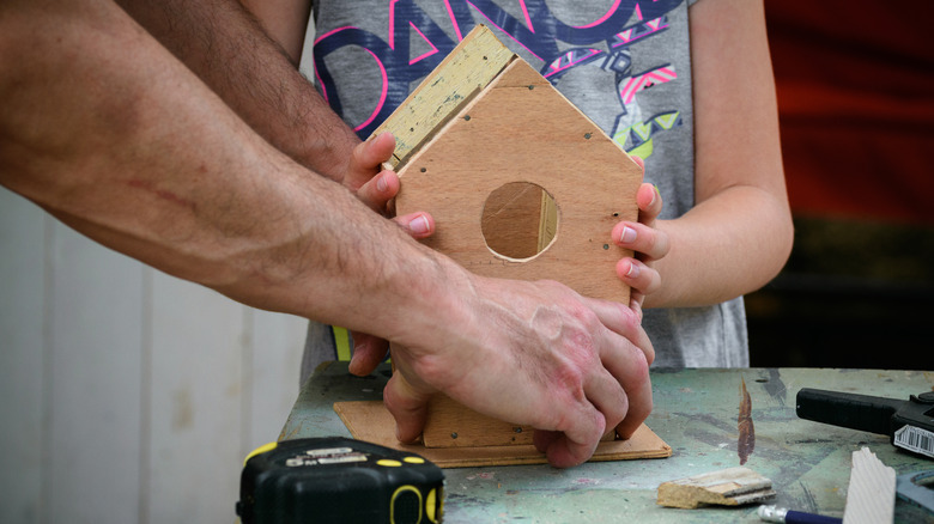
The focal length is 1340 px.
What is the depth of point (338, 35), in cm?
95.5
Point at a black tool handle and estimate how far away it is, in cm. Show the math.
Pixel: (848, 409)
Edges: (798, 402), (893, 414)
Size in pixels = √((893 − 798)² + (414 − 402)²) = 96 px
Physical size ≈ 5.4 cm
Depth = focal length × physical size ÷ size in pixels = 1340 × 5.4 ÷ 96 = 75.4 cm
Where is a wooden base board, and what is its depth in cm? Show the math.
Pixel: (485, 456)
Edges: (344, 422), (669, 456)
Size in pixels = √((669 − 344)² + (456 − 422)²) = 327 px
Physical size ≈ 18.1 cm
Depth = focal length × physical size ÷ size in pixels = 1340 × 18.1 ÷ 327 = 74.2 cm
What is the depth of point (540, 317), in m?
0.69
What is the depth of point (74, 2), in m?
0.60
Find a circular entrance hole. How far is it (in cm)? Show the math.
Pixel: (519, 220)
Edges: (491, 250), (546, 192)
Size in pixels = √((546 − 491)² + (250 − 192)²) = 80 px
Physical size ≈ 4.8 cm
Depth = focal length × physical size ÷ size in pixels = 1340 × 4.8 ÷ 80 = 80.4 cm
